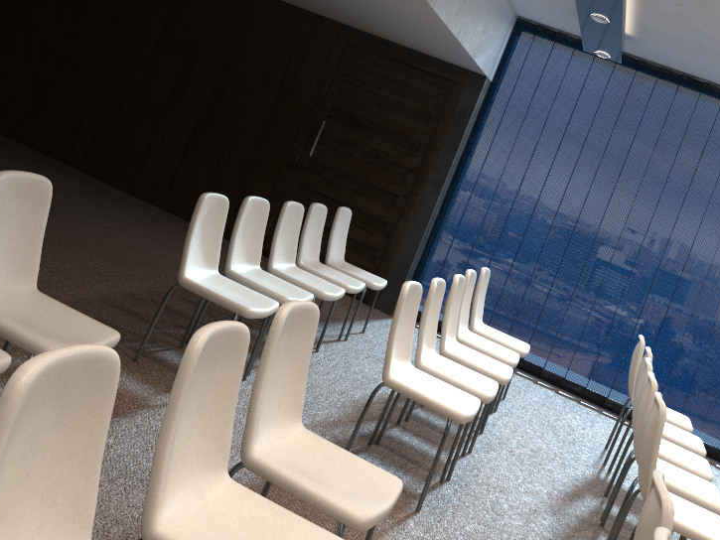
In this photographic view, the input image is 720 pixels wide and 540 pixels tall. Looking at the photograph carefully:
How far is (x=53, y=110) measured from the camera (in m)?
9.45

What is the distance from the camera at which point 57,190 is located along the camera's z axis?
794 centimetres

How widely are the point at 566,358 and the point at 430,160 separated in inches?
87.5

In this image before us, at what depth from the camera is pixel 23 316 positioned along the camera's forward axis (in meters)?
3.19

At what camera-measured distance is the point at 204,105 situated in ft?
29.4

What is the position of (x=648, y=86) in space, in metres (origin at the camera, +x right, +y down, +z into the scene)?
(2.72, -1.70, 7.93)

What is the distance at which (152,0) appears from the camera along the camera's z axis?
29.8 ft

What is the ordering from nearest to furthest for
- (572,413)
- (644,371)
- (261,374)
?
1. (261,374)
2. (644,371)
3. (572,413)

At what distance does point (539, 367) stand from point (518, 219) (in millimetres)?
1372

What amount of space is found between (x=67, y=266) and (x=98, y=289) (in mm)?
360

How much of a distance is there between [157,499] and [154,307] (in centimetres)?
359

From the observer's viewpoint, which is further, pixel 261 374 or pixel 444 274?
pixel 444 274

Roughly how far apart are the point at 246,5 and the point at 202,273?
190 inches

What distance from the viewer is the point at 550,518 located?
4.84m

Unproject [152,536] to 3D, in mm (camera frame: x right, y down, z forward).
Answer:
(-471, 595, 2164)

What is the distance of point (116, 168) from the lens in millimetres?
9248

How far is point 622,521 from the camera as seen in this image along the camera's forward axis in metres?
4.41

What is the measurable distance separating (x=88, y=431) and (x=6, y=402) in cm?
34

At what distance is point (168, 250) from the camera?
24.2 feet

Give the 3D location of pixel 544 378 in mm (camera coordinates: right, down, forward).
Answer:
(1734, 997, 8422)

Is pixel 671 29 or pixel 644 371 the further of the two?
pixel 671 29

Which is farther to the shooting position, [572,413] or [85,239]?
[572,413]

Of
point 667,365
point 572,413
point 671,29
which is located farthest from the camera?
point 667,365
